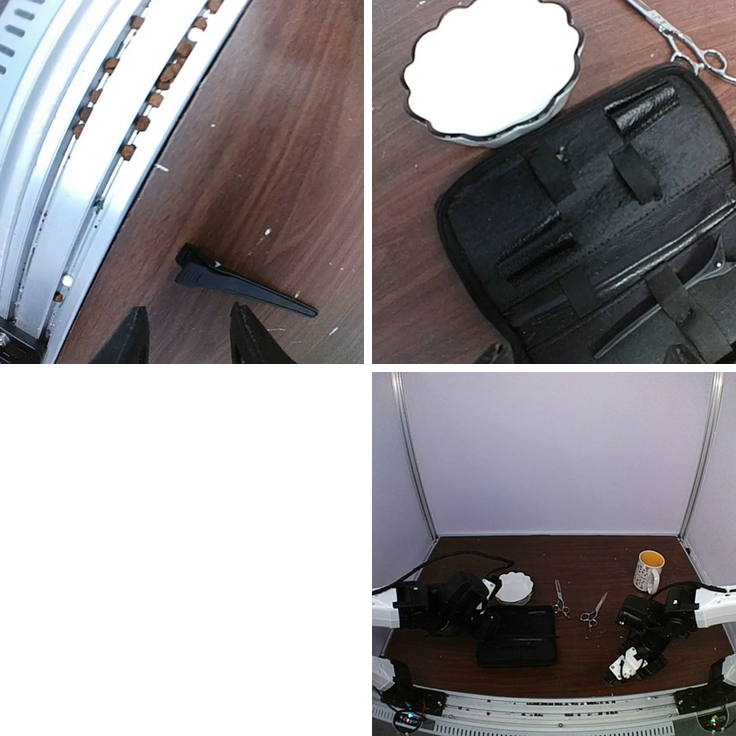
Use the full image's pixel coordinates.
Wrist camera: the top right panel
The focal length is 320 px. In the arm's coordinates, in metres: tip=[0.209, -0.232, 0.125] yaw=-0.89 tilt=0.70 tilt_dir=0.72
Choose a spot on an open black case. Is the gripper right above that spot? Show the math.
Open black case: at (632, 243)
Where the gripper would land: (592, 323)
Error right in the image ≈ 0.027 m
Error up in the image ≈ 0.052 m
Image right, in the arm's axes = (cos(yaw), sin(yaw)) = (cos(-0.89), sin(-0.89)) = (0.629, -0.777)
Image up, in the arm's axes = (-sin(yaw), cos(yaw)) = (0.777, 0.629)
Move = error right × image right + error up × image up = 0.027 × (0.629, -0.777) + 0.052 × (0.777, 0.629) = (0.057, 0.012) m
Goal = tip + move = (0.209, -0.232) + (0.057, 0.012) = (0.266, -0.220) m
Length of the move = √(0.057² + 0.012²) = 0.058 m
Lined up (within 0.02 m)? 0.058 ≥ 0.02, so no
